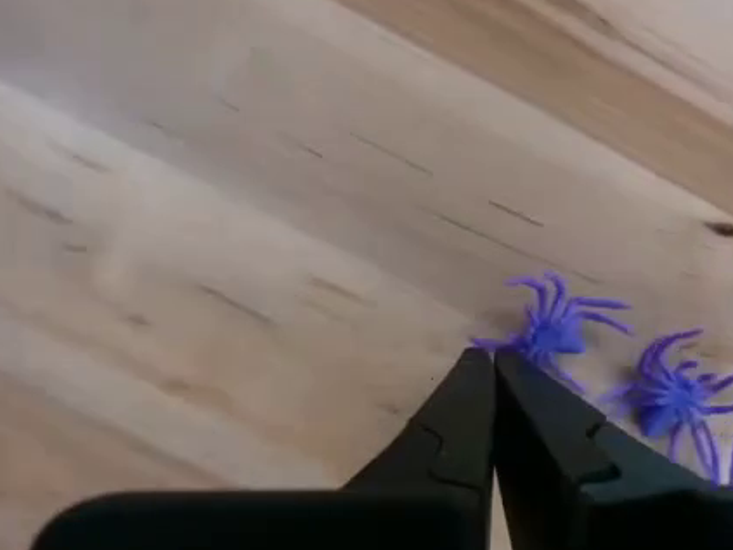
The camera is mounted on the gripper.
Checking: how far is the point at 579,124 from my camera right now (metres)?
0.112 metres.

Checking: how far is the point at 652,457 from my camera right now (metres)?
0.061 metres.

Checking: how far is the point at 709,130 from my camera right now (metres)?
0.108 metres.

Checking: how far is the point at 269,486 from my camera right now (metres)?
0.133 metres.

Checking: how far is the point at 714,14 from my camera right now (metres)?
0.105 metres.

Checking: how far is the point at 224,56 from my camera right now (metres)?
0.118 metres.

